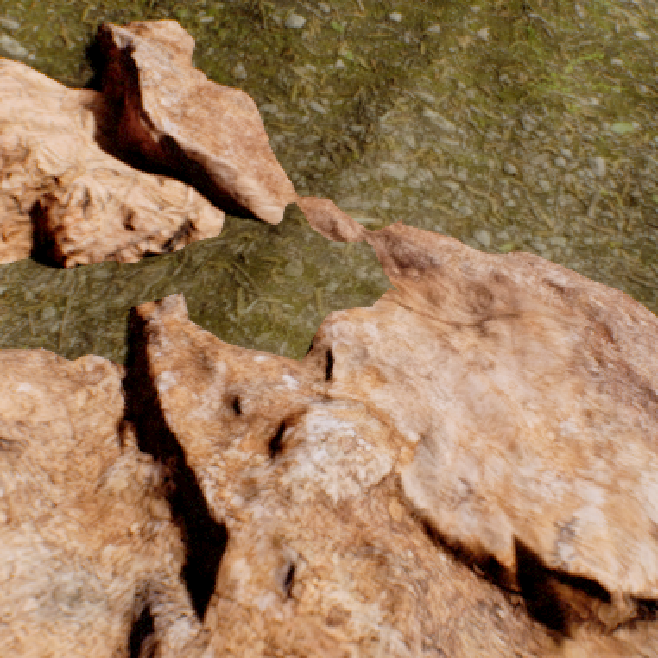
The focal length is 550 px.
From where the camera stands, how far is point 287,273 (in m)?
24.0

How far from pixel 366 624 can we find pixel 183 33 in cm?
3331

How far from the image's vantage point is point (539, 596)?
16541 mm

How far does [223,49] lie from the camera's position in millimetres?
32638

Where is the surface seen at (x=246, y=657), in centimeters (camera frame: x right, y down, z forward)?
(-179, 739, 1367)

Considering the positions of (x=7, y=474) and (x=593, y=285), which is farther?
(x=593, y=285)

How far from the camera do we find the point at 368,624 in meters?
14.0

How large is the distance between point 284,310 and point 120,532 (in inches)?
385

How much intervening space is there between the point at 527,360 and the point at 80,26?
32.8m

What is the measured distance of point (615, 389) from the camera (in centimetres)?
2074

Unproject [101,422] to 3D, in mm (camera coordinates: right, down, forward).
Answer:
(-7773, 3113, 20533)

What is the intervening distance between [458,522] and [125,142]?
2381cm

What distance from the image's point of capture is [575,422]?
64.9 ft

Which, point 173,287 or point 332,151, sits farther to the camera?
point 332,151

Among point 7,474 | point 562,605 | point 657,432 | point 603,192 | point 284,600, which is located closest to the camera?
point 284,600

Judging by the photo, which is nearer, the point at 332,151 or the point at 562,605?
the point at 562,605

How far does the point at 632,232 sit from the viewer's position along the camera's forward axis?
1045 inches

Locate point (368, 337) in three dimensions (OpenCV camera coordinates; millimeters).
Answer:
(1669, 274, 22119)

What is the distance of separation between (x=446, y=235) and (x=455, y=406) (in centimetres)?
935

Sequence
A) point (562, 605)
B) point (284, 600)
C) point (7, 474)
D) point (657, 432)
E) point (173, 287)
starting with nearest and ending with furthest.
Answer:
point (284, 600), point (562, 605), point (7, 474), point (657, 432), point (173, 287)

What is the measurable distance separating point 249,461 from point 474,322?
1102 centimetres

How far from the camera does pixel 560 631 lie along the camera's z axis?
16.3 metres

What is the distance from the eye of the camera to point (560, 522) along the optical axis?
17.1m
